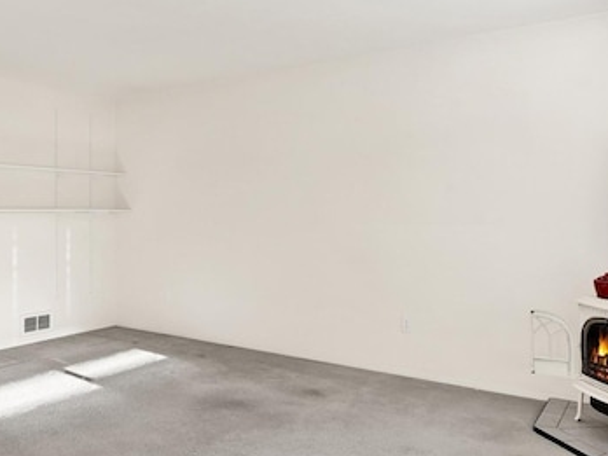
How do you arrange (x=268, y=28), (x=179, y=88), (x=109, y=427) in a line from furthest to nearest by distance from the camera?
(x=179, y=88) → (x=268, y=28) → (x=109, y=427)

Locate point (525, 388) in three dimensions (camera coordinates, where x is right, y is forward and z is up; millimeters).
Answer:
(1510, 4313, -1124)

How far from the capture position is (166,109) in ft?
19.7

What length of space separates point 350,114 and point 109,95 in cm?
282

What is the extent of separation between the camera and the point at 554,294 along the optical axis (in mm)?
4225

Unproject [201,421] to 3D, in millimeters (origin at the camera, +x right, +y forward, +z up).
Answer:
(-637, 3509, -1200)

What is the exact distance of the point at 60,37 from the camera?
4055mm

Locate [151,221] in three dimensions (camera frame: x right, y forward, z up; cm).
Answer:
(-167, 613, 8)

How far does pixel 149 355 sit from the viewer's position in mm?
5067

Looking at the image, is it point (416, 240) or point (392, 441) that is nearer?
point (392, 441)

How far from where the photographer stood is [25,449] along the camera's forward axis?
2916mm

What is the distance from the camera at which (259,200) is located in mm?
5407

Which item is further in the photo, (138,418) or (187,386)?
(187,386)

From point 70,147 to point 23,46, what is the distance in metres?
1.78

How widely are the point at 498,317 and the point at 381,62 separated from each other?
216 cm

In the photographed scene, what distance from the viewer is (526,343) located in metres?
4.30

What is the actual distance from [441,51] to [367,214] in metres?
1.35

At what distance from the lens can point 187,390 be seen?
413 centimetres

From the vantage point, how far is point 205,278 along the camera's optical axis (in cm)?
575

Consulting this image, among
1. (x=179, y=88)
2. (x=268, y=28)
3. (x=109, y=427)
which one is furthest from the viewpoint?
(x=179, y=88)

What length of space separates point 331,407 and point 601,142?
2.46 metres

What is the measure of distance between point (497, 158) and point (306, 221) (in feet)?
5.27

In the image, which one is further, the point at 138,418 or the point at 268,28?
the point at 268,28
